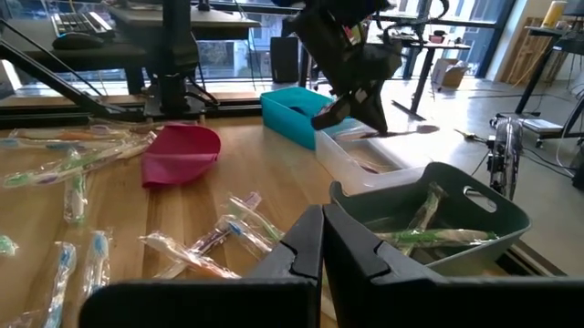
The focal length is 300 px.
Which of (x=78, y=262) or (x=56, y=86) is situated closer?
(x=78, y=262)

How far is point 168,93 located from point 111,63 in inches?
16.84

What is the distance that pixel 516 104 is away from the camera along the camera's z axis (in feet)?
12.88

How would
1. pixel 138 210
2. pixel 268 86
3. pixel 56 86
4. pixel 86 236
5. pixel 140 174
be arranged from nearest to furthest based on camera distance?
pixel 86 236, pixel 138 210, pixel 140 174, pixel 56 86, pixel 268 86

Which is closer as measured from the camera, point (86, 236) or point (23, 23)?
point (86, 236)

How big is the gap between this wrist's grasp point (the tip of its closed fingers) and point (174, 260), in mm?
273

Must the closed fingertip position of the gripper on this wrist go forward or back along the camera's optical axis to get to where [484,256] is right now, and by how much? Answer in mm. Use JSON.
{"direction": "forward", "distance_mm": 195}

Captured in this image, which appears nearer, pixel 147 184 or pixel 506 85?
pixel 147 184

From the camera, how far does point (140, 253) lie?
332 mm

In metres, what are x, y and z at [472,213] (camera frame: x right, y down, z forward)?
(0.227, 0.065, 0.384)

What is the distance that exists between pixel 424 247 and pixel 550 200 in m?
2.40

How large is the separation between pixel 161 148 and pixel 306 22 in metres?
0.31

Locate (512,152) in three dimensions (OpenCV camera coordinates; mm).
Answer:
(1190, -61, 1630)

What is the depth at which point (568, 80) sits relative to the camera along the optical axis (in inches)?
157.33

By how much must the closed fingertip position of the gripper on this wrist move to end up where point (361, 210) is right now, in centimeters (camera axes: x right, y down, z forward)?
(7.4, 4.3, 28.3)

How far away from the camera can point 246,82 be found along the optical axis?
3.62 metres

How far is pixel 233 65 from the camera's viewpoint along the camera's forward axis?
11.804ft

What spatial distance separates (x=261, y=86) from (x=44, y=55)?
2779 millimetres

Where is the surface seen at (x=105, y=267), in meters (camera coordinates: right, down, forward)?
(-0.205, 0.110, 0.311)

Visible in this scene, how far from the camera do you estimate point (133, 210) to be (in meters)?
0.39

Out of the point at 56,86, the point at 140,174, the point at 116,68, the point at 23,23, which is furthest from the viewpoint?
the point at 23,23

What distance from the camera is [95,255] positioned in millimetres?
316

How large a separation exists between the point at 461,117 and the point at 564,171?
1.08 metres

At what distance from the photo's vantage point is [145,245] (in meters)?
0.34

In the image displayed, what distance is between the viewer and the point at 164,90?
61.8cm

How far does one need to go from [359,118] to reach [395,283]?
1.340 feet

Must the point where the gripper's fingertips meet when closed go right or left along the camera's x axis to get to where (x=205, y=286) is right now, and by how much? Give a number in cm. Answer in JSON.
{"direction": "left", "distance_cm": 2.1}
